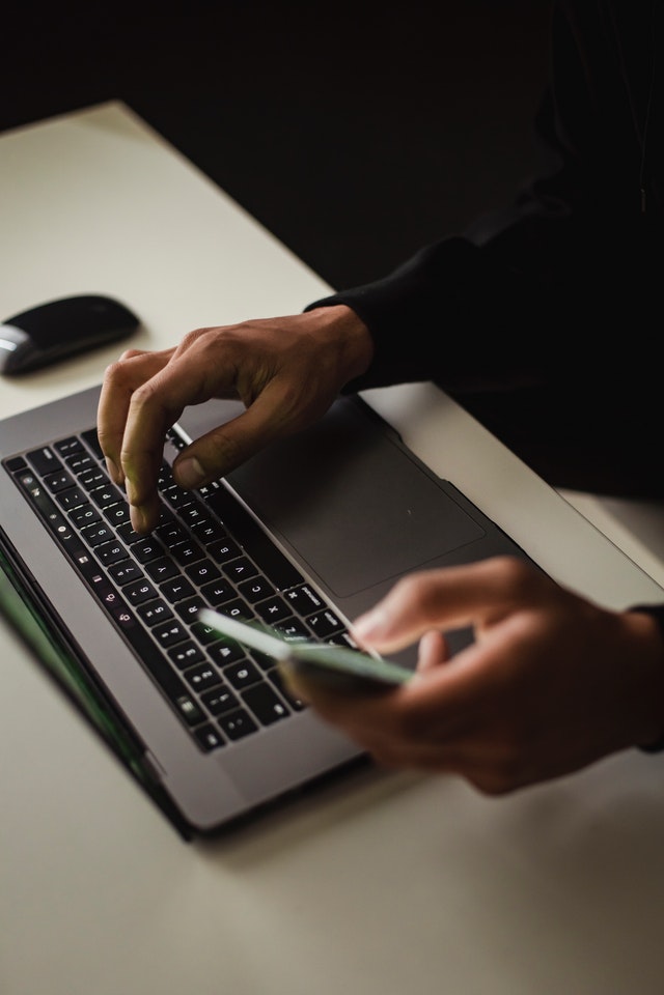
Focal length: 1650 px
How far off is the spacebar from whoever took this picture?
111.5 cm
